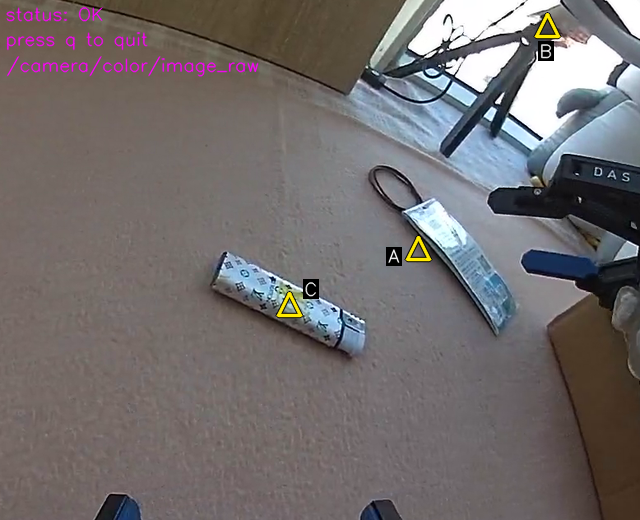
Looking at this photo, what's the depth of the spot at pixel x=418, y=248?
I'd estimate 0.355 metres.

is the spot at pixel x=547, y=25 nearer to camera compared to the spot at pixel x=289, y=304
no

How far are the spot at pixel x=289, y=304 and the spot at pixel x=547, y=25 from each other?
Approximately 0.440 metres.

